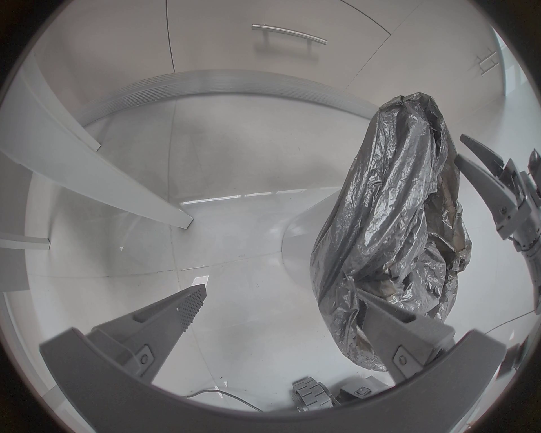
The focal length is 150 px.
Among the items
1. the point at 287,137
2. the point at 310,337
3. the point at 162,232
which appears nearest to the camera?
the point at 162,232

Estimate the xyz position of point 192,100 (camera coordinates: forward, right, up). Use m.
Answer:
(0.322, -0.227, 0.340)

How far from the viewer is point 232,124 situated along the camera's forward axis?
1.106 ft

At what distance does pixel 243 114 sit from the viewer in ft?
1.155

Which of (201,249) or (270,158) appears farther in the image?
(270,158)

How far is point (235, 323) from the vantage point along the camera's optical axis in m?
0.253

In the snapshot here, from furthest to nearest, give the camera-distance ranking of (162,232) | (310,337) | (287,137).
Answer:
1. (287,137)
2. (310,337)
3. (162,232)

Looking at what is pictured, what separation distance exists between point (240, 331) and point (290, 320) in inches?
4.36

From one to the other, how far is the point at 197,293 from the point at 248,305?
0.223 meters

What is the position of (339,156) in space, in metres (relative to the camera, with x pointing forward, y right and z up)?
(0.411, 0.215, 0.190)

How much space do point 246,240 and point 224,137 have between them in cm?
25.4

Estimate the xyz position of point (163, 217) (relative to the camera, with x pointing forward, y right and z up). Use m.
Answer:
(0.164, -0.140, -0.001)

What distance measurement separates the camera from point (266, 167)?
0.336 metres

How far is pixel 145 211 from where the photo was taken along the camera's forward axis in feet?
0.406

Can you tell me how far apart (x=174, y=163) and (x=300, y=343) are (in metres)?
0.509

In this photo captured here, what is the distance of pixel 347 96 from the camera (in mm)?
372

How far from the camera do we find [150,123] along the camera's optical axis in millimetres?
279

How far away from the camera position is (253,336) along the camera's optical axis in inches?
10.08

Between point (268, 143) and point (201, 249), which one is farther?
point (268, 143)

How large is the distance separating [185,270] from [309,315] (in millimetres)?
290

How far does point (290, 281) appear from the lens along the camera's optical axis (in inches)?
11.79

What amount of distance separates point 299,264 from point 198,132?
39.8 cm

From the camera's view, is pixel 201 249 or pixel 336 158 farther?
pixel 336 158
